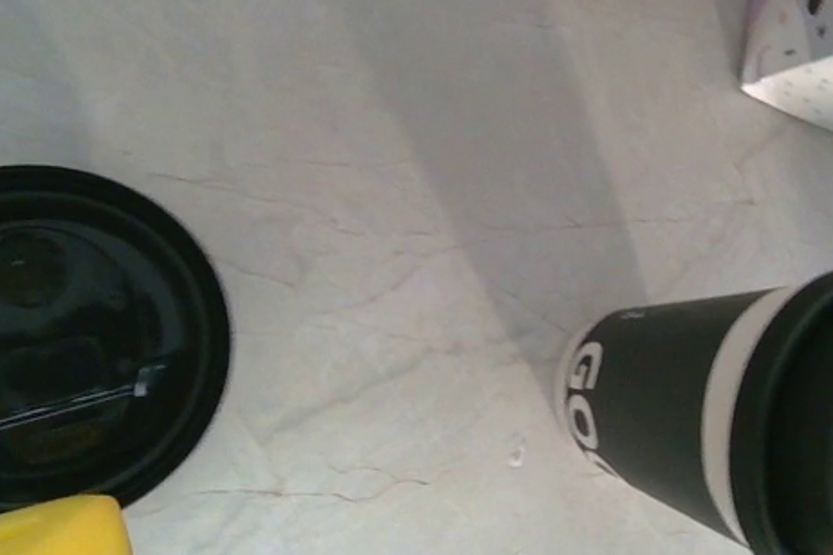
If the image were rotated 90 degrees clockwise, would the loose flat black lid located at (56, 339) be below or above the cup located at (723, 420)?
above
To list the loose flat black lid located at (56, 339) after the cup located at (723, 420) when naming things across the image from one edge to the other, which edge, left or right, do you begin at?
right
